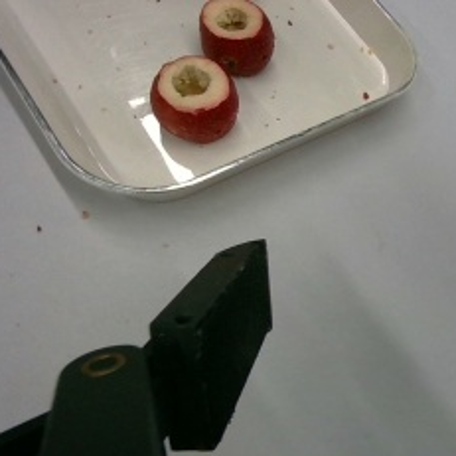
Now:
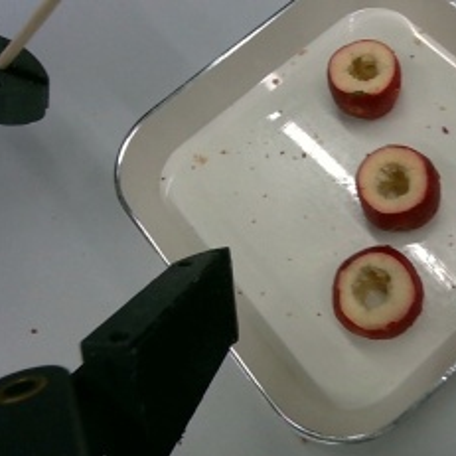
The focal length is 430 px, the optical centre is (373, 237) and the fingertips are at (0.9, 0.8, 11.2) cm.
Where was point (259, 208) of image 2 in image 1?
[99, 23]
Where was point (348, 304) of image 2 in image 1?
[165, 87]
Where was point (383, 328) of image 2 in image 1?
[193, 112]
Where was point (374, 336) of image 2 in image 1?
[184, 130]
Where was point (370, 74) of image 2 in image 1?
out of view
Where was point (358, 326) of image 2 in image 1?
[169, 105]
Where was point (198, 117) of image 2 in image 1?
out of view
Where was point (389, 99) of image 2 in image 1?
out of view
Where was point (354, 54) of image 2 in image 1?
out of view
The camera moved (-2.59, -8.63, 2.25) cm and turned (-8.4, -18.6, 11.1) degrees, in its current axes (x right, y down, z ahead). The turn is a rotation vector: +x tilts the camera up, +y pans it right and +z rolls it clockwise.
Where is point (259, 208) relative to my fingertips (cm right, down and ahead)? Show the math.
In image 1: (99, 23)
Lens distortion: small
Without the rotation = (99, 23) rotated by (8.4, 18.6, -11.1) degrees = (217, 20)
Shift in y = 20 - 208 = -188 px
Pixels from centre = 20 - 237 = -217 px
Depth = (focal length * move down - pixels from centre * move ahead) / shift = (430 * (-8.63) - (-217) * 2.25) / (-188) = (-3710.9 - (-488.25)) / (-188) = -3222.65 / (-188) = 17.1 cm
Right of the camera = (x - centre x) * depth / focal length = (259 - 373) * 17.1 / 430 = -4.5 cm
Down from the camera = (y - centre y) * depth / focal length = (208 - 237) * 17.1 / 430 = -1.2 cm
From the fingertips = (right, down, depth) - fingertips = (-4.5, -1.2, 17.1) - (0.9, 0.8, 11.2) = (-5.4, -2.0, 5.9) cm
Would the fingertips close on that exact spot? no
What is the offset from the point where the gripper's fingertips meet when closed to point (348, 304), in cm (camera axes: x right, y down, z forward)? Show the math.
In image 1: (165, 87)
Lens distortion: small
Without the rotation = (165, 87) rotated by (8.4, 18.6, -11.1) degrees = (283, 61)
Shift in y = 61 - 304 = -243 px
Pixels from centre = 61 - 237 = -176 px
Depth = (focal length * move down - pixels from centre * move ahead) / shift = (430 * (-8.63) - (-176) * 2.25) / (-243) = (-3710.9 - (-396)) / (-243) = -3314.9 / (-243) = 13.6 cm
Right of the camera = (x - centre x) * depth / focal length = (348 - 373) * 13.6 / 430 = -0.8 cm
Down from the camera = (y - centre y) * depth / focal length = (304 - 237) * 13.6 / 430 = 2.1 cm
From the fingertips = (right, down, depth) - fingertips = (-0.8, 2.1, 13.6) - (0.9, 0.8, 11.2) = (-1.7, 1.3, 2.4) cm
Would the fingertips close on that exact spot? no
